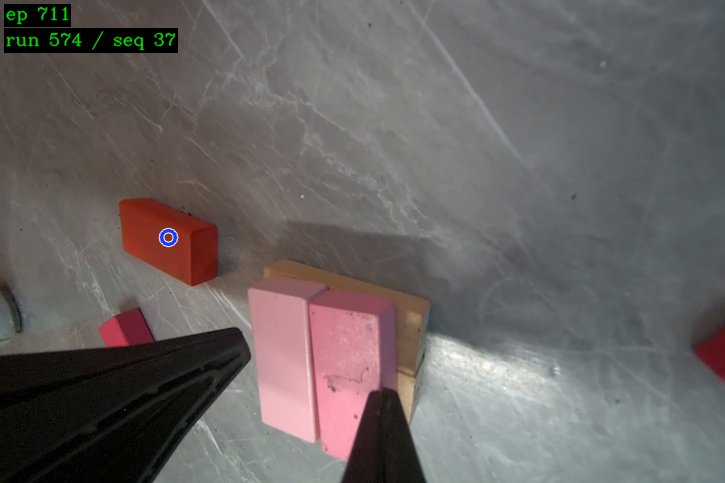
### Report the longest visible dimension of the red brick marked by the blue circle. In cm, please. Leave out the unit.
6.2

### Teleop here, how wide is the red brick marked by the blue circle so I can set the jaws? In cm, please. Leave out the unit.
3.3

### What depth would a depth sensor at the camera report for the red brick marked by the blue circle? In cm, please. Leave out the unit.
14.9

